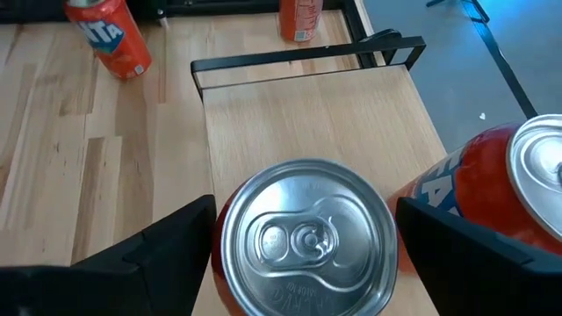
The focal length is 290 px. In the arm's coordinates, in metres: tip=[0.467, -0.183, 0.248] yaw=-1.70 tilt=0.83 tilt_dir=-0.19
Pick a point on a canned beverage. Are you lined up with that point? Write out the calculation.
Canned beverage: at (306, 242)
Where the gripper would land if it went straight down: (313, 206)
Gap right in the picture ≈ -0.006 m
Gap up in the picture ≈ -0.018 m
Picture right, in the arm's axes = (cos(yaw), sin(yaw)) = (cos(-1.70), sin(-1.70)) = (-0.129, -0.992)
Picture up, in the arm's axes = (-sin(yaw), cos(yaw)) = (0.992, -0.129)
Move = gap right × picture right + gap up × picture up = -0.006 × (-0.129, -0.992) + (-0.018) × (0.992, -0.129) = (-0.017, 0.008) m
Target = tip + move = (0.467, -0.183) + (-0.017, 0.008) = (0.450, -0.175) m
Length of the move = √((-0.017)² + 0.008²) = 0.019 m
Lined up (within 0.02 m)? 0.019 < 0.02, so yes
